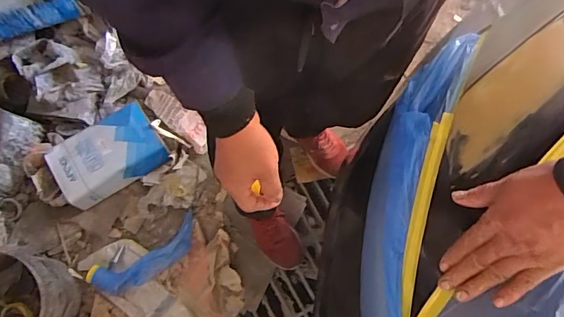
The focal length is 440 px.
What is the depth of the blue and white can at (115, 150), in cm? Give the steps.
Edge pixels: (57, 185), (154, 127)
Real span ~ 32.1 cm
Span in the image = sqrt((154 - 57)**2 + (185 - 127)**2) = 113 px
Distance = focal length * real span / span in the image = 440 * 32.1 / 113 = 125.0 cm
